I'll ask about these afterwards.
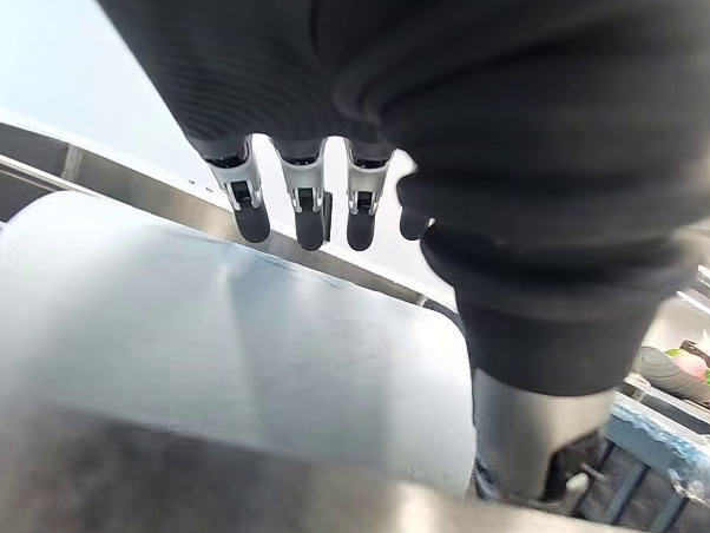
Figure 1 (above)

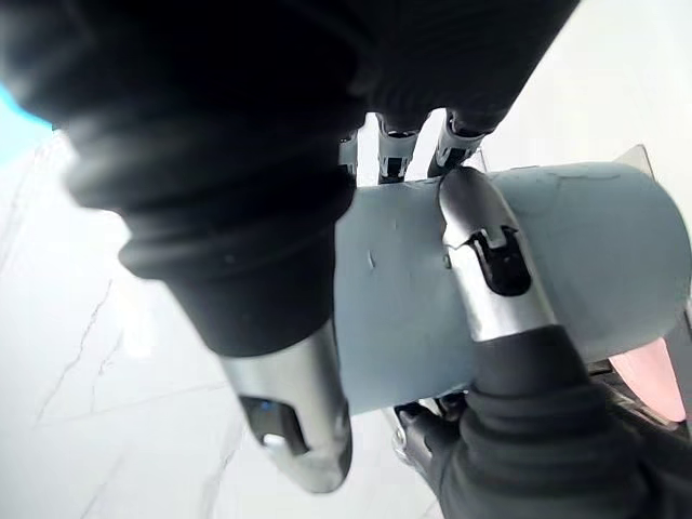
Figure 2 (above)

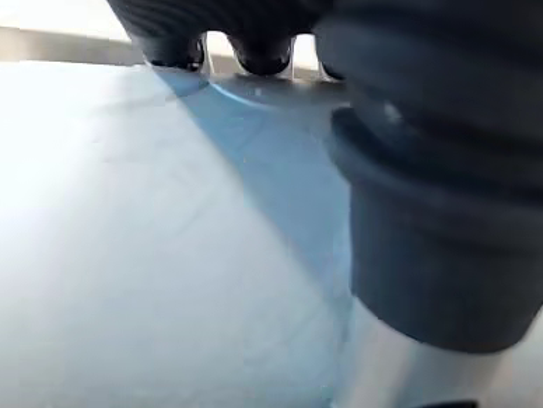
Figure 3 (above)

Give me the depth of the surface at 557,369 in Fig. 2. About 75 millimetres.
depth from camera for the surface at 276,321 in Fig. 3 About 85 millimetres.
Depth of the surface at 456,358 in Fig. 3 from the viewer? About 67 millimetres.
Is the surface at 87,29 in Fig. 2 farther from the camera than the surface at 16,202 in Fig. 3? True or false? False.
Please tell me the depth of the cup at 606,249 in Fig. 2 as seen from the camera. About 104 millimetres.
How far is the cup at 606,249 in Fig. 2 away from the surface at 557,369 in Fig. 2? About 54 millimetres.
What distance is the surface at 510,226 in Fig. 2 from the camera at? About 82 millimetres.
